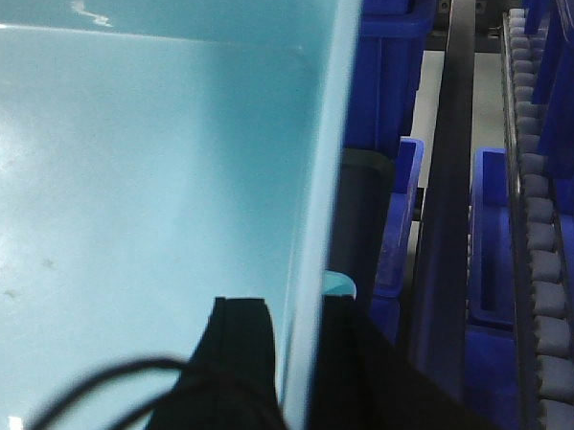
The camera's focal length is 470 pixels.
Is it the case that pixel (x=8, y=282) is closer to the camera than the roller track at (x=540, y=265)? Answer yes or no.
Yes
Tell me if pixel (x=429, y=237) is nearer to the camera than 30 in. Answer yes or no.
Yes
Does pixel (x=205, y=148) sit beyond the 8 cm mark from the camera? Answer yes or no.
Yes
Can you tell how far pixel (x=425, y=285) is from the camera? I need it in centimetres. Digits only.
42.7
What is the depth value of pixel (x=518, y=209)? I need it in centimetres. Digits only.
50.0
